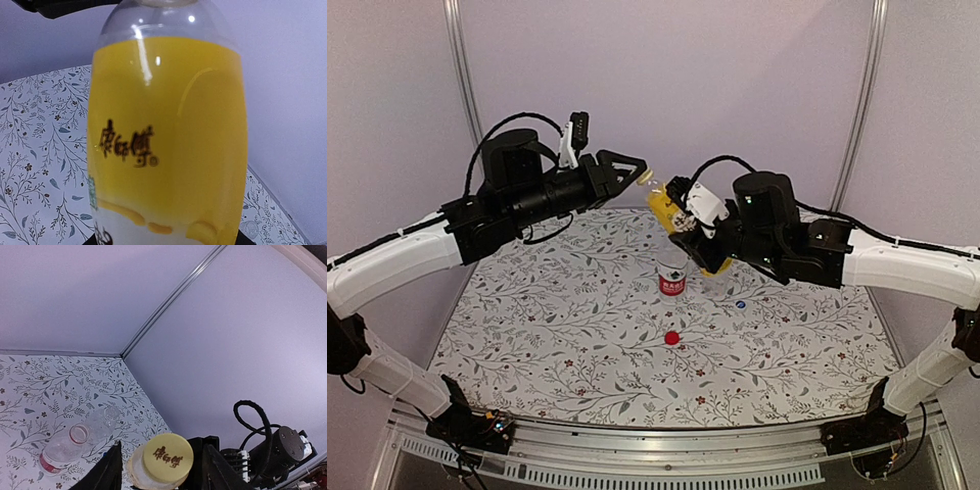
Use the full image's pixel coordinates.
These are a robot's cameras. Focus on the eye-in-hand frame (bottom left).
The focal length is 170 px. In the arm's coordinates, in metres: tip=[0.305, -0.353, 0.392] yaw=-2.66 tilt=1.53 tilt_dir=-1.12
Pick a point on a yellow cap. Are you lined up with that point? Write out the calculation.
Yellow cap: at (167, 454)
Where the gripper would land if lowered vertically: (162, 453)
Gap right in the picture ≈ 0.001 m
Gap up in the picture ≈ -0.002 m
Picture right, in the arm's axes = (cos(yaw), sin(yaw)) = (cos(-2.66), sin(-2.66)) = (-0.886, -0.463)
Picture up, in the arm's axes = (-sin(yaw), cos(yaw)) = (0.463, -0.886)
Move = gap right × picture right + gap up × picture up = 0.001 × (-0.886, -0.463) + (-0.002) × (0.463, -0.886) = (-0.002, 0.001) m
New position = tip + move = (0.305, -0.353) + (-0.002, 0.001) = (0.303, -0.352) m
Distance to move = √((-0.002)² + 0.001²) = 0.002 m
Lined up (within 0.02 m)? 0.002 < 0.02, so yes
